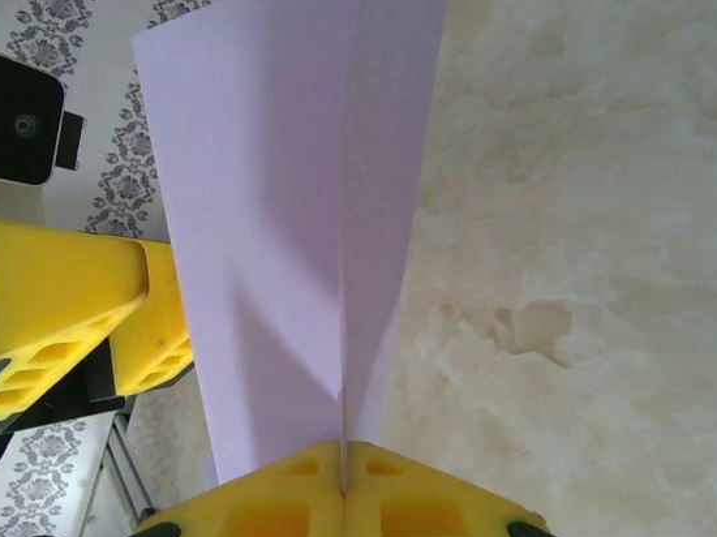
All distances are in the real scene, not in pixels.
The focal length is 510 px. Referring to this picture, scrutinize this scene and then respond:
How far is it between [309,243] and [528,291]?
15.7 cm

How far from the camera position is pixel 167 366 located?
16.7 cm

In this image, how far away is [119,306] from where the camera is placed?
12.0 cm

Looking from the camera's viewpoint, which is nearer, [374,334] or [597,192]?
[374,334]

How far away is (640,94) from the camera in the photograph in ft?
0.729

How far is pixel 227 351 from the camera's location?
122 mm

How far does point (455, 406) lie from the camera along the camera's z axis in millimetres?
256

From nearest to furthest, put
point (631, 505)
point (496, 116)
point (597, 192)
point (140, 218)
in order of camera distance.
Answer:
point (631, 505)
point (597, 192)
point (496, 116)
point (140, 218)

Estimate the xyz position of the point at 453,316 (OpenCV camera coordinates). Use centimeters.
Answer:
(5.0, 2.5, 27.2)

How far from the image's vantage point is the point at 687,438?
0.585 feet

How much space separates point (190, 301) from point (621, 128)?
197mm

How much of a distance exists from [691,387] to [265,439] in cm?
15.1

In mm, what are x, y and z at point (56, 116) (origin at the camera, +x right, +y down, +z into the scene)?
(-113, -57, 187)

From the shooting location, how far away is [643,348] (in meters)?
0.196

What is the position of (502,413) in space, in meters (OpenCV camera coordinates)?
(0.066, 0.066, 0.235)

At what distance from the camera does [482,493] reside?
0.236 ft

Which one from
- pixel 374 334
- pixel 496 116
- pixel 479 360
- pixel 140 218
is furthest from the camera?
pixel 140 218

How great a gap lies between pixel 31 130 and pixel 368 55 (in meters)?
0.141

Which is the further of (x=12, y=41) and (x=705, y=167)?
(x=12, y=41)

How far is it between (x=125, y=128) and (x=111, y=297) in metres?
0.615

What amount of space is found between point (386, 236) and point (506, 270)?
0.502ft

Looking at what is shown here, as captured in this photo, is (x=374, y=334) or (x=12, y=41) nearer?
(x=374, y=334)

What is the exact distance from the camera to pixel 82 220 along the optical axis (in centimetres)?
63.7
